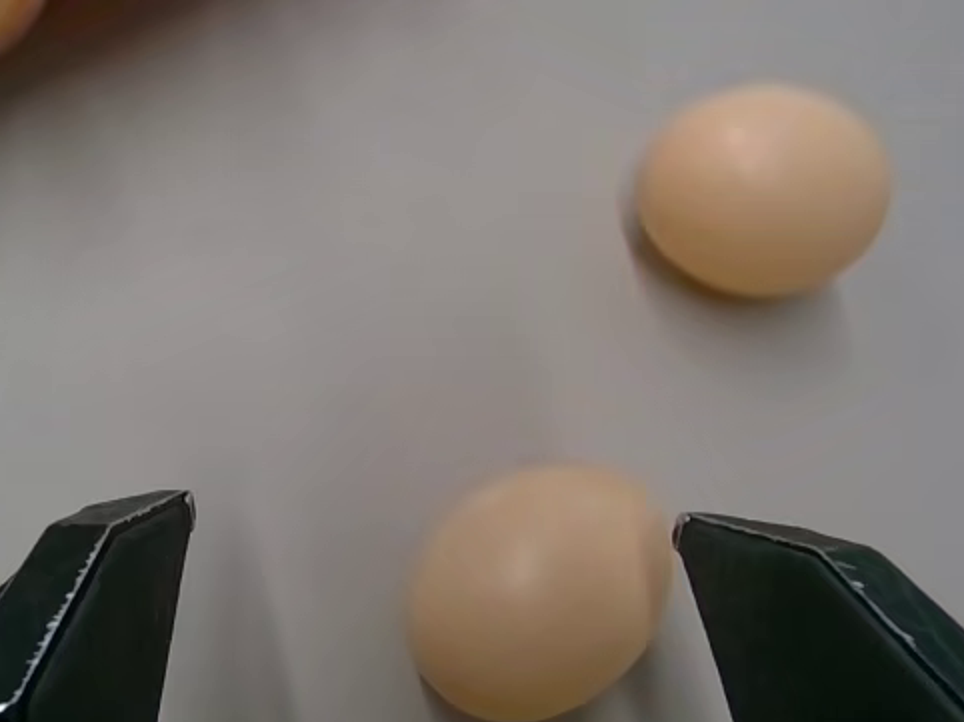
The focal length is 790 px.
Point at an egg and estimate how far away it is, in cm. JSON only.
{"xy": [539, 589], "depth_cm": 10.7}
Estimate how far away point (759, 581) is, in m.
0.083
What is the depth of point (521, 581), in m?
0.108
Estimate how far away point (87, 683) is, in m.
0.065
